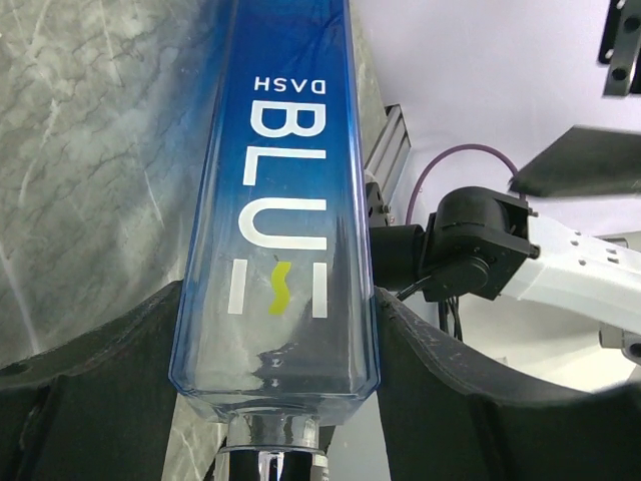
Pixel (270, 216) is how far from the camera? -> Somewhere near 14.1 cm.
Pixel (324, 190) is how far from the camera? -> Somewhere near 14.9 cm.
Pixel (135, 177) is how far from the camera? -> Somewhere near 20.5 cm.
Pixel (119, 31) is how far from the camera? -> Somewhere near 20.1 cm.
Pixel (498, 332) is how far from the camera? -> Somewhere near 97.3 cm.
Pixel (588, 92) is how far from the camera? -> Somewhere near 54.8 cm.
